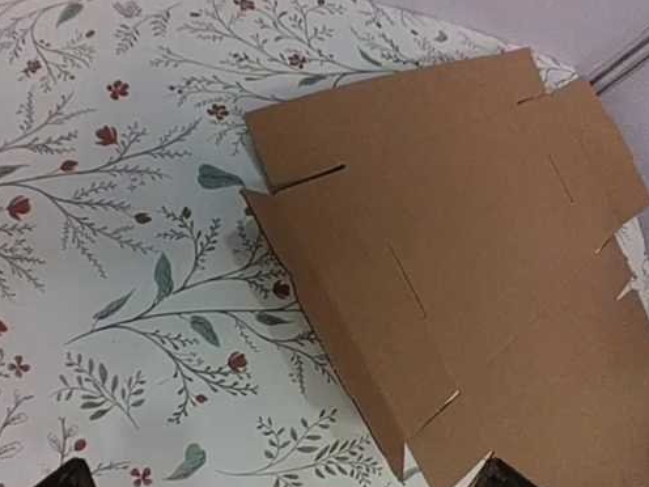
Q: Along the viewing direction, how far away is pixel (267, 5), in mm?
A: Roughly 359 millimetres
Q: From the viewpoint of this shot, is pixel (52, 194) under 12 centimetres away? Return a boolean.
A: False
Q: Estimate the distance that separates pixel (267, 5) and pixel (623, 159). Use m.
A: Roughly 0.432 metres
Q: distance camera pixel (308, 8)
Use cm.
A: Roughly 37.7 centimetres
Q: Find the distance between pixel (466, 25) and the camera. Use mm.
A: Roughly 473 millimetres
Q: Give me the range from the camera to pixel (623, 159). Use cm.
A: Roughly 45.1 centimetres
